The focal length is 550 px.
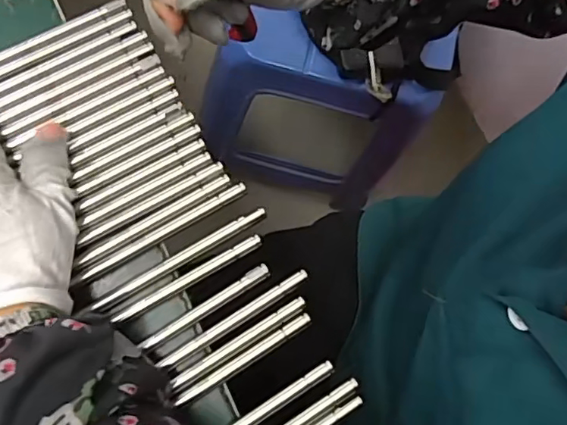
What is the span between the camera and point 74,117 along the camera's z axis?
0.948 feet

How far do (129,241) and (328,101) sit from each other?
45.6 cm

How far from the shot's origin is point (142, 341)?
276mm

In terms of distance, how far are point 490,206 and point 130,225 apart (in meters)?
0.18

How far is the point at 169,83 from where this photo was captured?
30.1cm

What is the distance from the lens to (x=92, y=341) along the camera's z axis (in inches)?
8.63

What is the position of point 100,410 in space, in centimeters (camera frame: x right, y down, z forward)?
(-7.2, 7.7, 21.1)

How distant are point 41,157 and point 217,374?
0.14 m

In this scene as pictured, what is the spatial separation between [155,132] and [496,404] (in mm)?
203

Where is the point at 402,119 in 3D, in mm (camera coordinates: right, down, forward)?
(143, -117, 705)

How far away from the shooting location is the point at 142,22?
0.30m

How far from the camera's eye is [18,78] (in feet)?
0.94

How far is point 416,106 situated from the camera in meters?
0.68

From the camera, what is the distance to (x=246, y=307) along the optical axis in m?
0.29

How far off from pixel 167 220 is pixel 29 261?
7.5cm

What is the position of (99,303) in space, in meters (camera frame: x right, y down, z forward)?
(-0.095, 0.046, 0.275)

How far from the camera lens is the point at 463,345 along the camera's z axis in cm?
24.6

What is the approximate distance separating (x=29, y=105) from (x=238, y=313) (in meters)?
0.16
